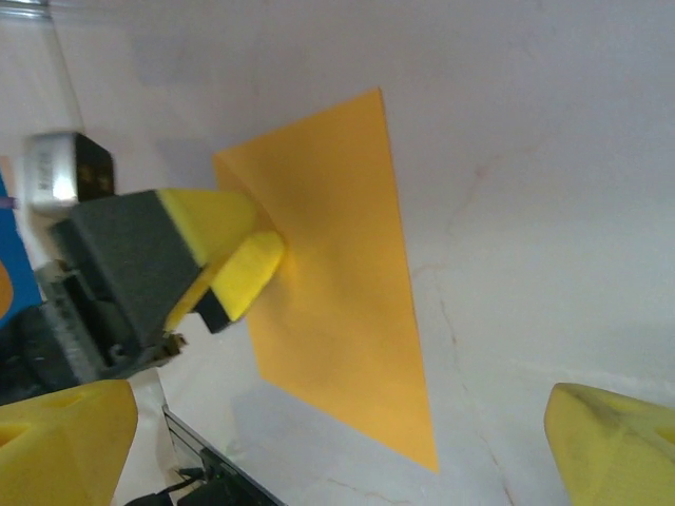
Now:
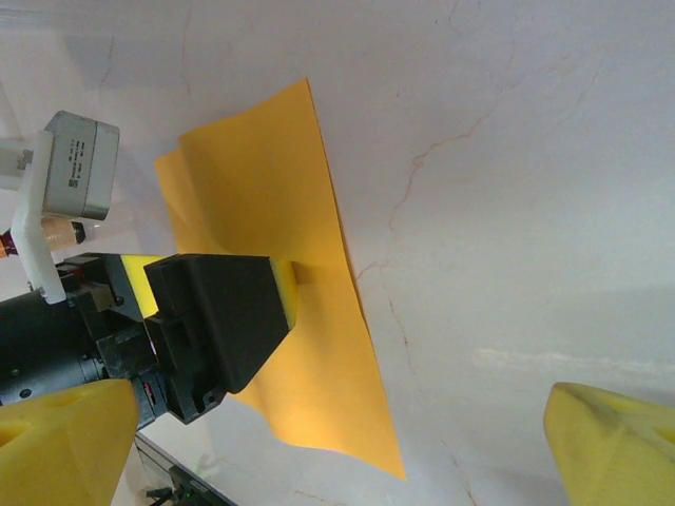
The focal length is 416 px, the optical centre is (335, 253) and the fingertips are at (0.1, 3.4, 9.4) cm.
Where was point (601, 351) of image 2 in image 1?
[649, 370]
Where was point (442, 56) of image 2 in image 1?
[514, 75]
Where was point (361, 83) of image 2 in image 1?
[432, 95]
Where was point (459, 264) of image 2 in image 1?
[513, 270]
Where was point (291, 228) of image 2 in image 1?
[351, 226]
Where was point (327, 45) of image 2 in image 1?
[401, 59]
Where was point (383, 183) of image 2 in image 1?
[445, 190]
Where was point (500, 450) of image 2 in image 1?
[540, 451]
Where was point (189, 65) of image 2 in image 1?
[260, 70]
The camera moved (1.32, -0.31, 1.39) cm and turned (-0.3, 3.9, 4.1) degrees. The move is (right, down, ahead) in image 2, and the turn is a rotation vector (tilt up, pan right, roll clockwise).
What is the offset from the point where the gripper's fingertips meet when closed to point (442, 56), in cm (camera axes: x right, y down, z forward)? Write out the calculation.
Same point in image 1: (514, 75)
Lens distortion: small
With the camera's turn undone = (514, 75) rotated by (0.3, -3.9, -4.1) degrees = (469, 66)
Parallax in x = 469 − 442 = 27 px
Pixels from centre = 469 − 335 = 134 px
Depth = (focal length × move right − pixels from centre × move ahead) / parallax = (416 × 1.32 − 134 × 1.39) / 27 = (549.12 − 186.26) / 27 = 362.86 / 27 = 13.4 cm
Right of the camera = (x − centre x) × depth / focal length = (442 − 335) × 13.4 / 416 = 3.4 cm
Down from the camera = (y − centre y) × depth / focal length = (56 − 253) × 13.4 / 416 = -6.3 cm
From the fingertips = (right, down, depth) − fingertips = (3.4, -6.3, 13.4) − (0.1, 3.4, 9.4) = (3.3, -9.7, 4.0) cm
Between the fingers? no
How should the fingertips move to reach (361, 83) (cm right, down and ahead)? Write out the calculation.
Same point in image 1: (432, 95)
Lens distortion: small
With the camera's turn undone = (432, 95) rotated by (0.3, -3.9, -4.1) degrees = (391, 89)
Parallax in x = 391 − 361 = 30 px
Pixels from centre = 391 − 335 = 56 px
Depth = (focal length × move right − pixels from centre × move ahead) / parallax = (416 × 1.32 − 56 × 1.39) / 30 = (549.12 − 77.84) / 30 = 471.28 / 30 = 15.7 cm
Right of the camera = (x − centre x) × depth / focal length = (361 − 335) × 15.7 / 416 = 1.0 cm
Down from the camera = (y − centre y) × depth / focal length = (83 − 253) × 15.7 / 416 = -6.4 cm
From the fingertips = (right, down, depth) − fingertips = (1.0, -6.4, 15.7) − (0.1, 3.4, 9.4) = (0.9, -9.8, 6.3) cm
Between the fingers? no
